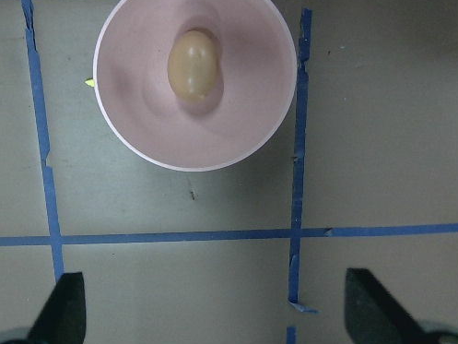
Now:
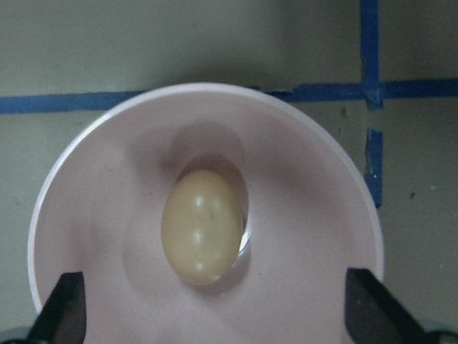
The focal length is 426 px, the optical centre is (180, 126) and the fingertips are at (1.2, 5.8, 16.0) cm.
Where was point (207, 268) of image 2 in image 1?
[196, 91]
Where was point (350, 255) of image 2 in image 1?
[281, 87]
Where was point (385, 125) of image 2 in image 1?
[314, 5]
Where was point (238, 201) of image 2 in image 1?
[216, 51]
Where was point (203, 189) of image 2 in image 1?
[194, 43]
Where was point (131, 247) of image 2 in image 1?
[147, 84]
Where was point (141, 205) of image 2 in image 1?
[153, 57]
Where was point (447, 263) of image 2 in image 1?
[348, 96]
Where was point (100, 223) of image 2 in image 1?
[128, 68]
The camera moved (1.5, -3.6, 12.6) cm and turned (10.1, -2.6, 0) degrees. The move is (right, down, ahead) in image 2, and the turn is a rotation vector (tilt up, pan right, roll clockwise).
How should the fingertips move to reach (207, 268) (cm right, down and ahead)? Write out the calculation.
Match in image 1: (196, 91)
Lens distortion: small
With the camera's turn undone = (196, 91) rotated by (-10.1, 2.6, 0) degrees = (215, 166)
Disparity in y = 166 - 268 = -102 px
Pixels from centre = 166 - 126 = 40 px
Depth = (focal length * move down - pixels from centre * move ahead) / disparity = (426 * (-3.6) - 40 * 12.6) / (-102) = (-1533.6 - 504) / (-102) = -2037.6 / (-102) = 20.0 cm
Right of the camera = (x - centre x) * depth / focal length = (207 - 180) * 20.0 / 426 = 1.3 cm
Down from the camera = (y - centre y) * depth / focal length = (268 - 126) * 20.0 / 426 = 6.7 cm
From the fingertips = (right, down, depth) - fingertips = (1.3, 6.7, 20.0) - (1.2, 5.8, 16.0) = (0.1, 0.9, 4.0) cm
Between the fingers? no
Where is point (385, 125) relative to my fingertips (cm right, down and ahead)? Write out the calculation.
Match in image 1: (314, 5)
Lens distortion: small
With the camera's turn undone = (314, 5) rotated by (-10.1, 2.6, 0) degrees = (331, 82)
Disparity in x = 331 - 385 = -54 px
Pixels from centre = 331 - 180 = 151 px
Depth = (focal length * move right - pixels from centre * move ahead) / disparity = (426 * 1.5 - 151 * 12.6) / (-54) = (639 - 1902.6) / (-54) = -1263.6 / (-54) = 23.4 cm
Right of the camera = (x - centre x) * depth / focal length = (385 - 180) * 23.4 / 426 = 11.3 cm
Down from the camera = (y - centre y) * depth / focal length = (125 - 126) * 23.4 / 426 = -0.1 cm
From the fingertips = (right, down, depth) - fingertips = (11.3, -0.1, 23.4) - (1.2, 5.8, 16.0) = (10.1, -5.9, 7.4) cm
Between the fingers? no
